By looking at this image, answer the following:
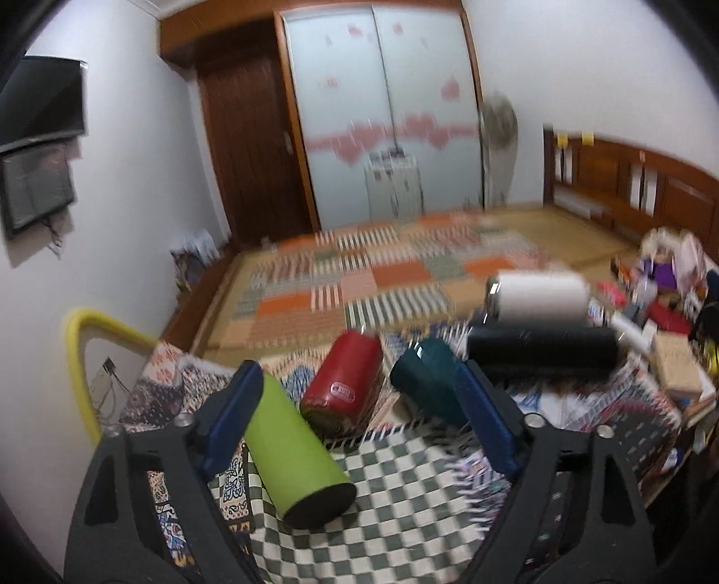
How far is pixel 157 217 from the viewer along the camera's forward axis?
1.428 metres

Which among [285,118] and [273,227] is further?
[273,227]

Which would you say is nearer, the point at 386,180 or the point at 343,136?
the point at 386,180

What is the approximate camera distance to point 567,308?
0.851 feet

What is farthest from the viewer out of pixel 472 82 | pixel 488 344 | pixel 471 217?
pixel 472 82

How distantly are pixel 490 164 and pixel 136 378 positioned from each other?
9.439 ft

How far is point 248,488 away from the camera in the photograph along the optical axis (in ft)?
0.619

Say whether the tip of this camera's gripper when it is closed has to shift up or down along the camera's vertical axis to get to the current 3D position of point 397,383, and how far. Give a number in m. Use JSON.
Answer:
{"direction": "down", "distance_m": 0.056}

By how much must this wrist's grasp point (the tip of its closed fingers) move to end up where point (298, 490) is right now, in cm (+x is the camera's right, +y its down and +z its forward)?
(-4.2, 10.3, 1.9)

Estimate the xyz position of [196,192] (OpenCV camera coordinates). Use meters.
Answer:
(-1.453, -0.858, 2.041)

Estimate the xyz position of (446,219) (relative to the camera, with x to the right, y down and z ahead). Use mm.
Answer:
(443, -353, 1327)

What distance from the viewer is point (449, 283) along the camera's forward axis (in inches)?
32.19

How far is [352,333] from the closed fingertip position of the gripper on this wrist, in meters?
0.183

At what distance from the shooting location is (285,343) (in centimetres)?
68.5

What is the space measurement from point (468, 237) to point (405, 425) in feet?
3.325

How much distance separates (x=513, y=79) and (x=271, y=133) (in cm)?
211.8

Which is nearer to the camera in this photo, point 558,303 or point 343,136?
point 558,303

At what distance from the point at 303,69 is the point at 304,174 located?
0.859m

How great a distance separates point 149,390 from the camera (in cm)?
43.8

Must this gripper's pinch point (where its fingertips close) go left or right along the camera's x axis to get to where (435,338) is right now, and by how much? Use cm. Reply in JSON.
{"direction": "right", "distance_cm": 7.3}

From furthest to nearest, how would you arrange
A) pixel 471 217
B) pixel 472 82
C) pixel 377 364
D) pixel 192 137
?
pixel 192 137 > pixel 472 82 > pixel 471 217 > pixel 377 364

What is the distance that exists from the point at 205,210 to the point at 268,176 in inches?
26.96

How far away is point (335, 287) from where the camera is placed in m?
0.897

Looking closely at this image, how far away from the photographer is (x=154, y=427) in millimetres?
346

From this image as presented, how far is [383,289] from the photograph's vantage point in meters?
0.841

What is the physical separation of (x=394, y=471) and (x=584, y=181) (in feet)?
5.479

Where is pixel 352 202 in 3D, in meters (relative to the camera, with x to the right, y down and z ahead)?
(-0.052, -0.689, 2.118)
